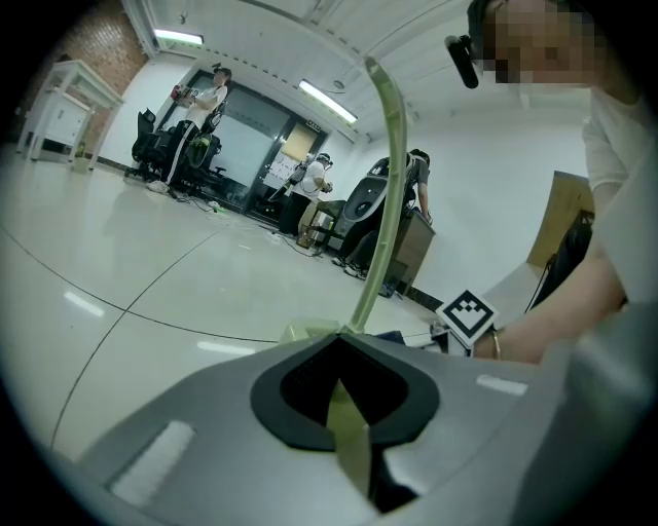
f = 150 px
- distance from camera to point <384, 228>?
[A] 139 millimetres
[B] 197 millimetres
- A
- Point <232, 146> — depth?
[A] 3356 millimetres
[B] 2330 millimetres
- B
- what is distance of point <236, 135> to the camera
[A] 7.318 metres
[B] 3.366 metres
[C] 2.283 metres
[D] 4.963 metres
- C
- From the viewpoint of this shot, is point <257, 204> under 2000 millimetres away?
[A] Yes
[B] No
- B
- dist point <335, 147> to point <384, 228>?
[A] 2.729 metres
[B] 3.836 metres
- B
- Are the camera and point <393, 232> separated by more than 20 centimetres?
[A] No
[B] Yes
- A
